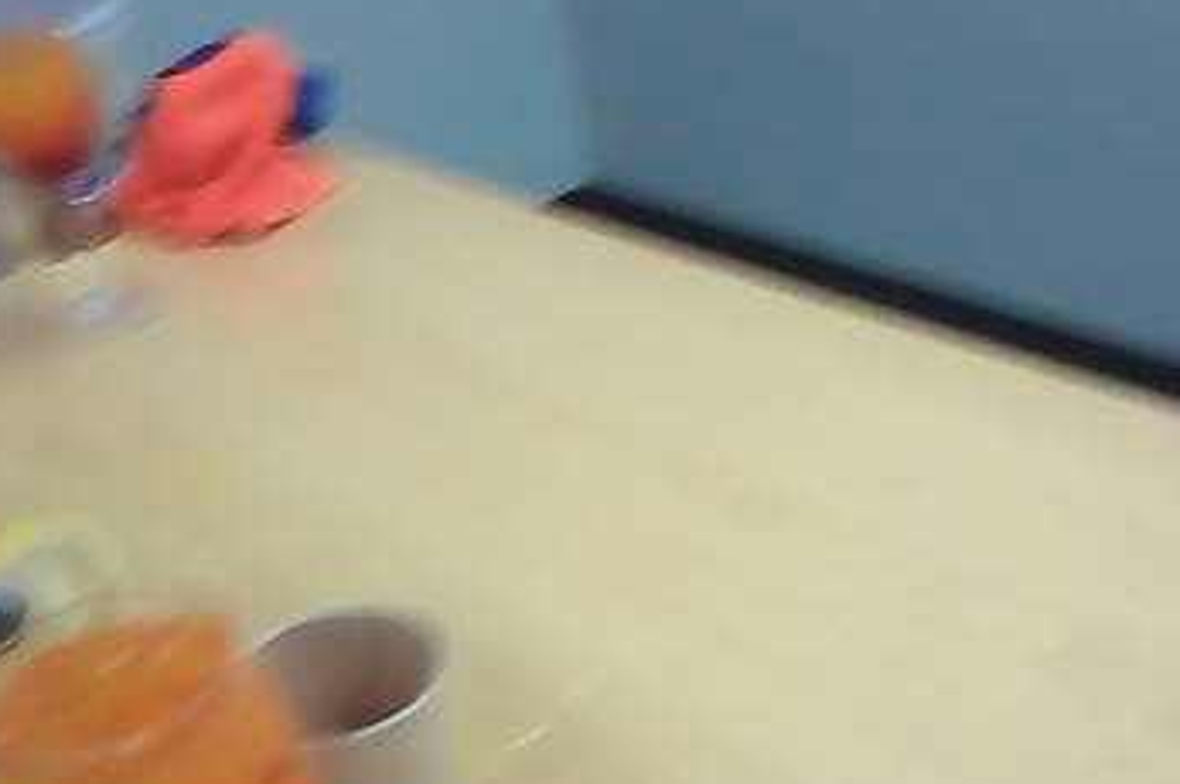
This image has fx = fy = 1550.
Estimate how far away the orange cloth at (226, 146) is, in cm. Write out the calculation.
Physical size ≈ 14.6 cm
Edge pixels: (114, 203), (291, 114)
Size in the image = √((291 − 114)² + (203 − 114)²) = 198 px
Distance = focal length × physical size ÷ size in the image = 1550 × 14.6 ÷ 198 = 114.3 cm
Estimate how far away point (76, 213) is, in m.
1.12
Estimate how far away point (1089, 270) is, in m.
2.05
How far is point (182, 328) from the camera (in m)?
0.99
